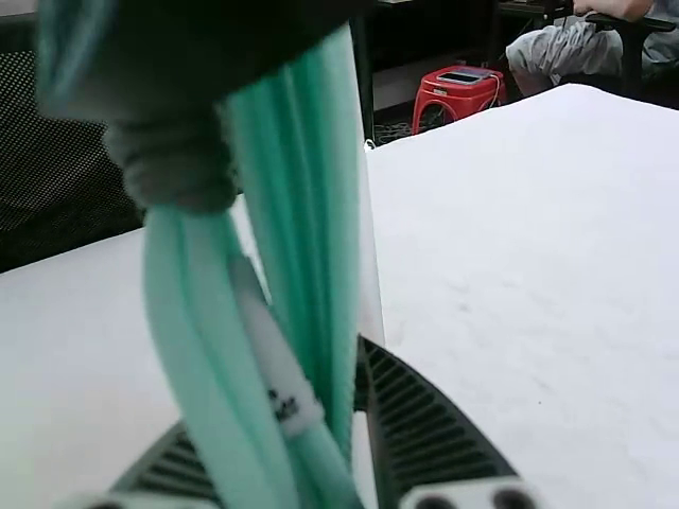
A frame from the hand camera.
**Question:** In terms of distance from the camera, does point (x=645, y=170) exceed point (x=314, y=223)?
A. No B. Yes
**Answer:** B. Yes

**Question:** From this vantage point, how far off is point (x=319, y=288)?
A. 15.3 cm B. 9.7 cm
**Answer:** B. 9.7 cm

**Question:** Which is the more distant of point (x=402, y=66) and point (x=246, y=397)?
A. point (x=246, y=397) B. point (x=402, y=66)
**Answer:** B. point (x=402, y=66)

